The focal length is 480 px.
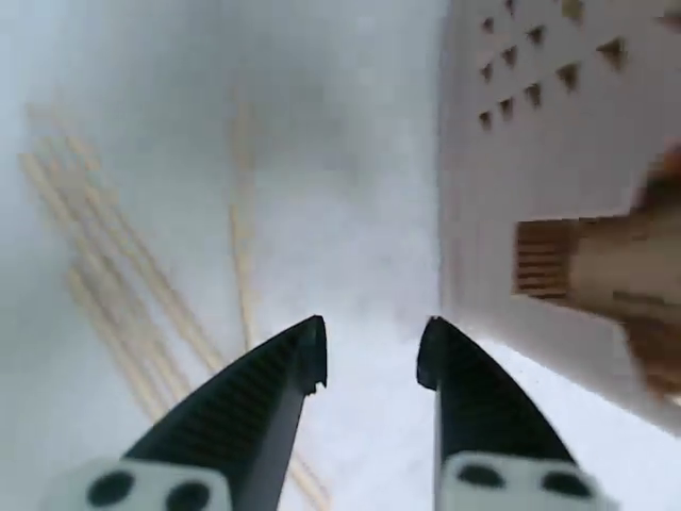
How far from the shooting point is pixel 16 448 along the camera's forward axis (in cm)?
20.8

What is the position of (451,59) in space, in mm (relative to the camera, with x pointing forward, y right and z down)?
(228, 55, -89)

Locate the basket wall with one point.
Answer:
[532,128]

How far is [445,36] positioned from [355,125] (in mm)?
60

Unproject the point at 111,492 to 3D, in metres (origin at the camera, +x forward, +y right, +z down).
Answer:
(0.072, -0.033, 0.037)

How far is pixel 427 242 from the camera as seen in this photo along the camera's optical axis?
0.754ft

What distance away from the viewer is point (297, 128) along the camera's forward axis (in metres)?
0.218

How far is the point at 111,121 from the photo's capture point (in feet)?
0.675

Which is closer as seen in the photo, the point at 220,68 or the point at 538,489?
the point at 538,489

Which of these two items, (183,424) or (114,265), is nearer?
(183,424)

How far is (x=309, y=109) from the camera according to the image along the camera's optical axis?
0.218 meters

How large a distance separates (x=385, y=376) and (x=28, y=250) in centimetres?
16.7

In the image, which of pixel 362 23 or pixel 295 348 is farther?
pixel 362 23

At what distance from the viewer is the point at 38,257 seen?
20.4 cm

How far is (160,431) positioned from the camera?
0.292 feet

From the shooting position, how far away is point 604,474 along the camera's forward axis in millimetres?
260

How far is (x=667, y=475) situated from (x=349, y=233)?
22.6 cm
